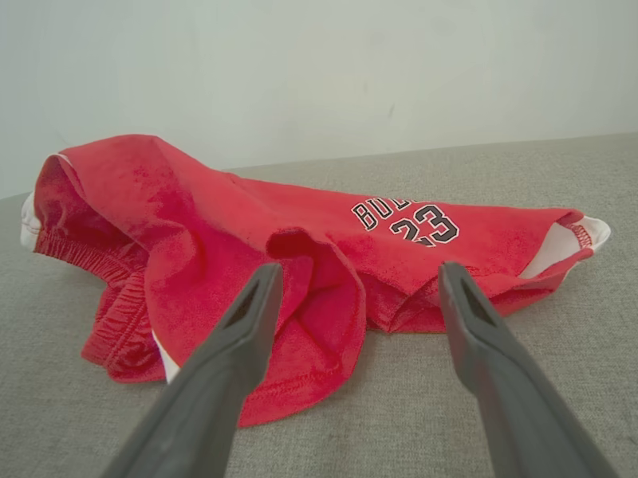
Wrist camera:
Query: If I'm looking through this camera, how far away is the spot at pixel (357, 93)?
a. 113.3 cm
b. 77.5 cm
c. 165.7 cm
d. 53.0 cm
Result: d. 53.0 cm
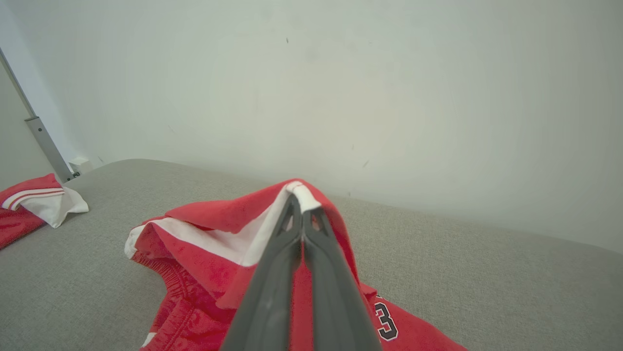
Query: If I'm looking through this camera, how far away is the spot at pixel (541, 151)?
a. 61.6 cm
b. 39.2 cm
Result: b. 39.2 cm
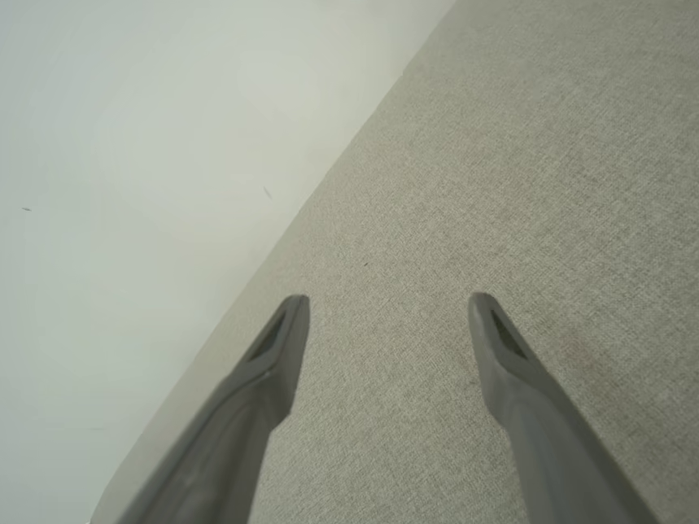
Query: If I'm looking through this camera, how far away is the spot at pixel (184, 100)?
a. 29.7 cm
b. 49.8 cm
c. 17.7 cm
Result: b. 49.8 cm
